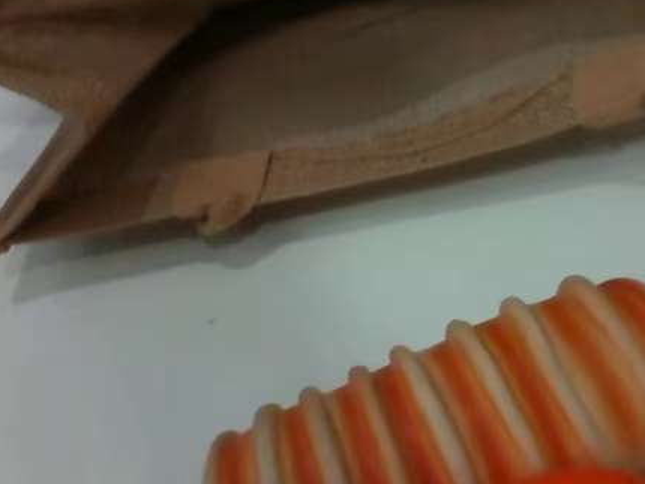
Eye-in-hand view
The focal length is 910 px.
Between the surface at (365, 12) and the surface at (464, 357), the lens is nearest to the surface at (464, 357).
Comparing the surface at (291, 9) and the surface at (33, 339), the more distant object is the surface at (291, 9).
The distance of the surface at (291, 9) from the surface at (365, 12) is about 45 mm.
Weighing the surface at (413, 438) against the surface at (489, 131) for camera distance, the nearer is the surface at (413, 438).
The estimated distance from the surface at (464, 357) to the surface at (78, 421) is 153 mm.
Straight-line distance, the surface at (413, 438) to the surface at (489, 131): 156 mm.
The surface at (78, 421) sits 324 mm from the camera.
